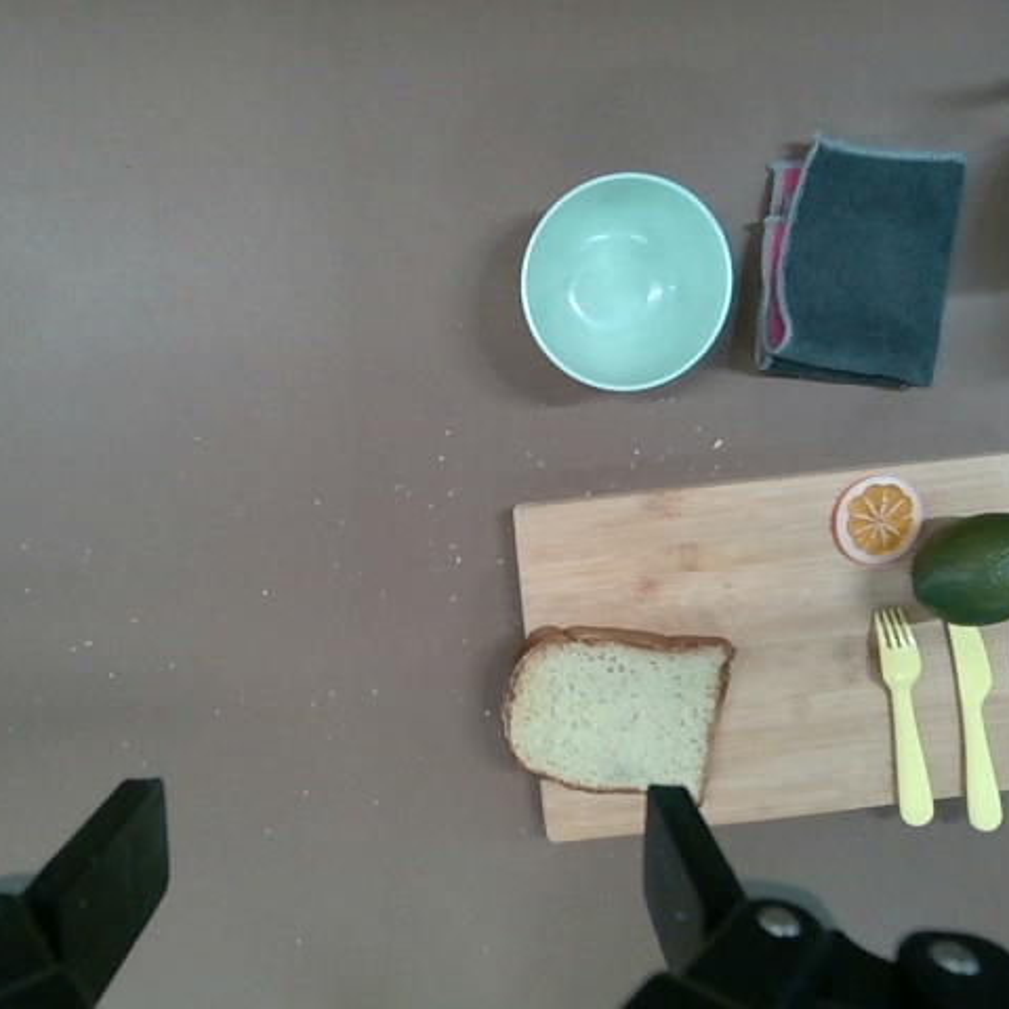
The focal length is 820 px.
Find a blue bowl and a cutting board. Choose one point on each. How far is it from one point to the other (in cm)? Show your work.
Blue bowl: pixel (627, 268), depth ≈ 49.4 cm
Cutting board: pixel (740, 562), depth ≈ 53.0 cm
Offset across the image ≈ 19.9 cm
Depth offset = 53.0 − 49.4 = 3.6 cm
Distance = √(offset across the image² + depth offset²) = √(19.9² + 3.6²) = 20.2 cm
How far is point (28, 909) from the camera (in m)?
0.112
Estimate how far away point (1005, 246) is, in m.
0.508
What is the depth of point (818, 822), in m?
0.576
